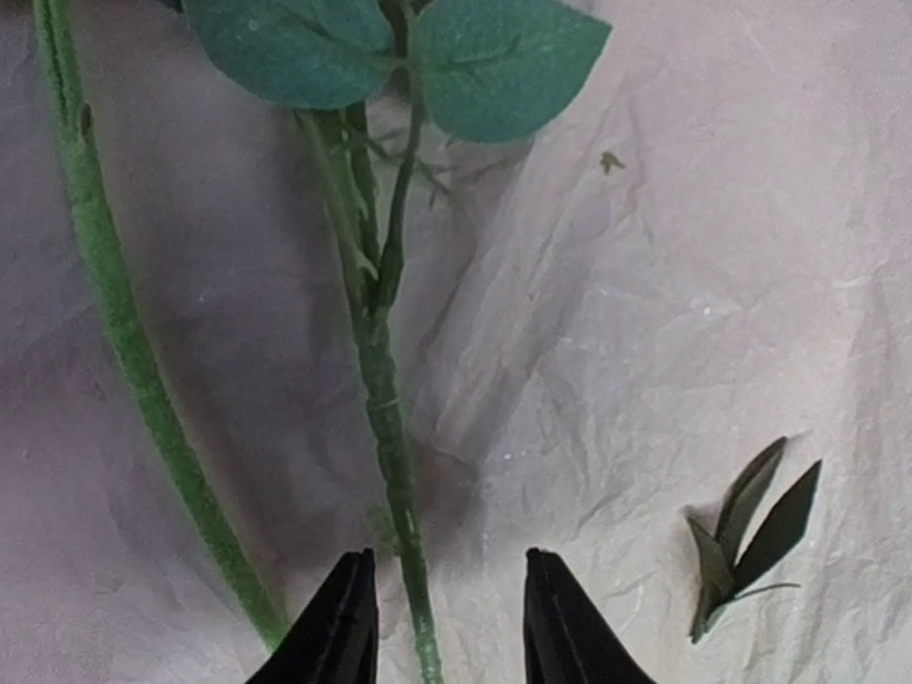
Query: If the paper at pixel 614,331 were pushed directly toward the centre of the photo, which way would it move in the image, right or left?
Result: left
Query: If this camera image were flipped horizontally twice, which side of the stem at pixel 83,152 would the green leaf at pixel 507,54 be on: left or right?
Result: right
Query: For a narrow frame that holds only half the photo, left or right, which half should go in so the stem at pixel 83,152 is excluded?
Result: right
